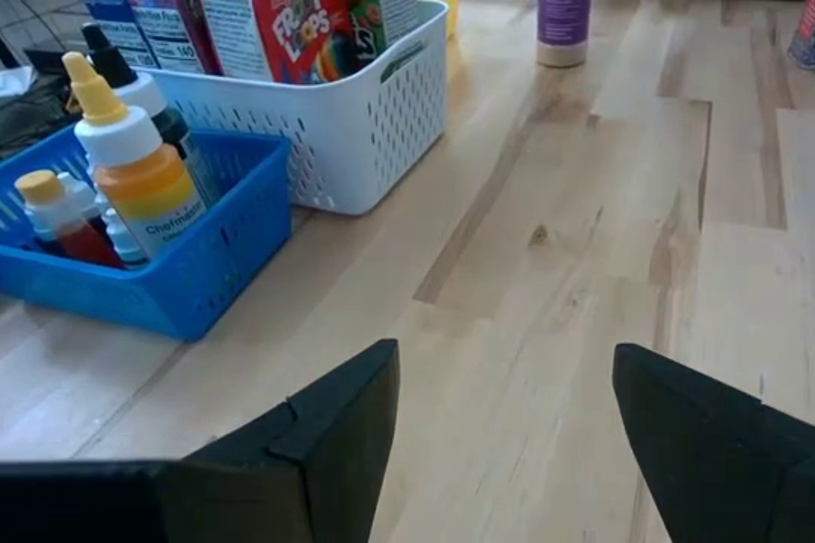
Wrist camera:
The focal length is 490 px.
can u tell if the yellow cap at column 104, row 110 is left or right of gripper The yellow cap at column 104, row 110? left.
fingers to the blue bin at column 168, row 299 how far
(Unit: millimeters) Close to 168 millimeters.
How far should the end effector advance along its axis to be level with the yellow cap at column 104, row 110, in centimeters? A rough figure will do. Roughly 11 centimeters ahead of the tips.
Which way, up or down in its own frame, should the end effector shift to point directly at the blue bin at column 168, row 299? It's down.
